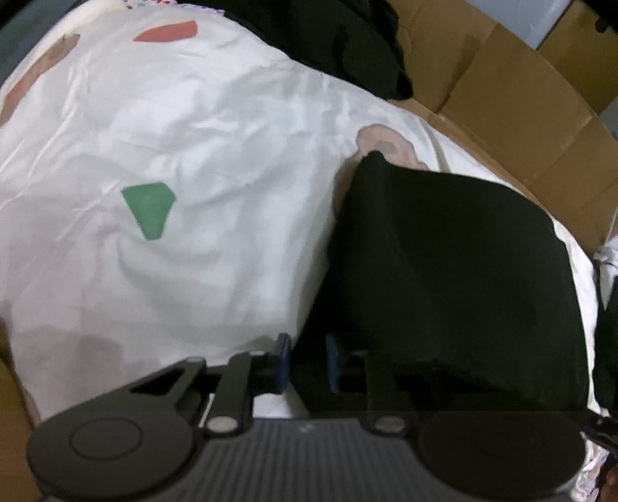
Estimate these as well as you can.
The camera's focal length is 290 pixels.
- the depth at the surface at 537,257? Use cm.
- about 19.8 cm
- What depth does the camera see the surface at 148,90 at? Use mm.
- about 209 mm
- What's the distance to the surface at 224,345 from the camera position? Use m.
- about 0.167 m
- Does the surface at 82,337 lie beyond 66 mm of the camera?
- yes
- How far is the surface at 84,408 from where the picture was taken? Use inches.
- about 2.1 in
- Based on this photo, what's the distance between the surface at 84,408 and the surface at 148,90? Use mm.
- about 287 mm
